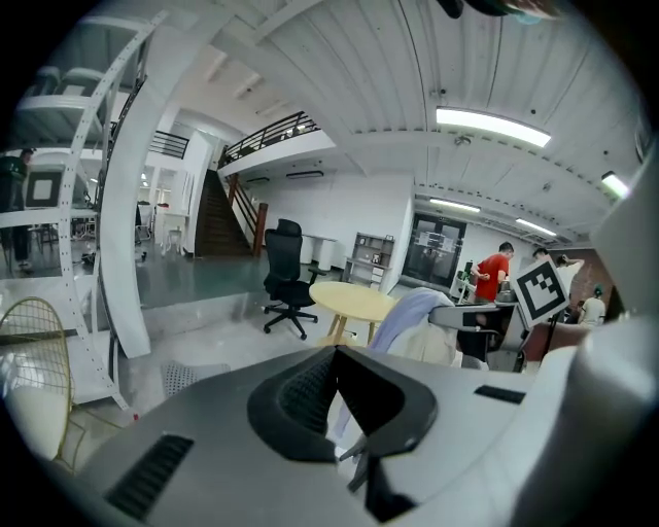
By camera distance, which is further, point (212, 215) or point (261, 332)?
point (212, 215)

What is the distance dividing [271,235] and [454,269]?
17.490 feet

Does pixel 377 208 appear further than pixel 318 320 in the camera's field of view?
Yes

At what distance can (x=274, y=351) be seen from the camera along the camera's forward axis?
122.6cm

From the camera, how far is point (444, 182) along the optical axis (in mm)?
2824

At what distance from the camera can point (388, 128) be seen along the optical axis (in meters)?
1.809

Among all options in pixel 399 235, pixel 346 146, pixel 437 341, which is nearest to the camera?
pixel 437 341

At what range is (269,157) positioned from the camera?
319.5 cm

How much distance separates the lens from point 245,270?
2.360 metres

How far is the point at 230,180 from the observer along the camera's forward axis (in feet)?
14.212

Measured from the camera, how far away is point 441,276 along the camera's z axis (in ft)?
14.786

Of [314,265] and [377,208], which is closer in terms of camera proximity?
[377,208]

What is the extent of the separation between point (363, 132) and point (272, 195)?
12.532 ft

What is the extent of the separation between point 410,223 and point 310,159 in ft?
10.656

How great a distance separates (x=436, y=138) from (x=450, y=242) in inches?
145.96

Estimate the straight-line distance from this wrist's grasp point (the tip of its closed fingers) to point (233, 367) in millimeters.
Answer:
1306

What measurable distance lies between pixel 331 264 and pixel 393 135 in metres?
2.796

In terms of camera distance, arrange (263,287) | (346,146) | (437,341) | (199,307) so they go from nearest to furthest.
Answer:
(437,341) → (199,307) → (263,287) → (346,146)

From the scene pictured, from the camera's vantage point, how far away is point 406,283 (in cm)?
509.7

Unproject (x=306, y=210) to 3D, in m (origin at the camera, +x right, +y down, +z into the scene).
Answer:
(-0.744, -1.627, 4.228)

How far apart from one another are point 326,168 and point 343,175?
51.1cm

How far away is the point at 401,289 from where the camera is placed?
4.390m

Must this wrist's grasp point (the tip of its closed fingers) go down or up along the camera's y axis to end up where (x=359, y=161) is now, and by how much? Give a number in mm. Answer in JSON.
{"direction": "up", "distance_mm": 2252}

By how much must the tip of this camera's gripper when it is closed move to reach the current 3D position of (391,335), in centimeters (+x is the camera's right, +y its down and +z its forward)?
(7.9, 4.6, 10.2)

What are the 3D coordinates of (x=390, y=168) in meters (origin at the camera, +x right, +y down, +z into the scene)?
(1.290, -2.216, 3.001)

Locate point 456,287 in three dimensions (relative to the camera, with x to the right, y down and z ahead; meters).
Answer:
(3.980, 0.639, 4.218)

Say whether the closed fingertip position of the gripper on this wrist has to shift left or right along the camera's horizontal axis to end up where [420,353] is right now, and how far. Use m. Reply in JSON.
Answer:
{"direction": "right", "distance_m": 0.115}
